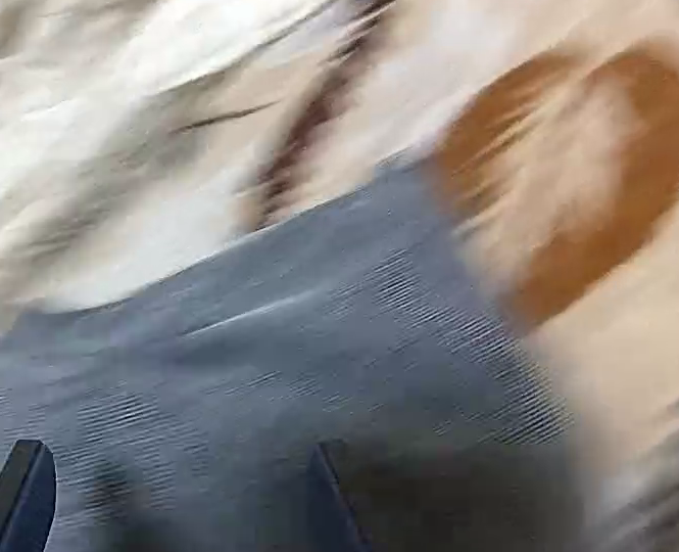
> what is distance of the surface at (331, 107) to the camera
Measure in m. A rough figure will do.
Roughly 0.28 meters from the viewpoint.
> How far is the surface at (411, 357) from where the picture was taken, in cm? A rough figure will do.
The depth is 18 centimeters.
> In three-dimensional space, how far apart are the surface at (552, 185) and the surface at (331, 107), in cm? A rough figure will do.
It's about 12 centimeters.
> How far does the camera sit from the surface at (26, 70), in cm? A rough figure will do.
The surface at (26, 70) sits about 41 centimeters away.
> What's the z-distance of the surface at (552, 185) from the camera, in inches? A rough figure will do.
That's 8 inches.
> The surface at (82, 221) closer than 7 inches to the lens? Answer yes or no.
No.
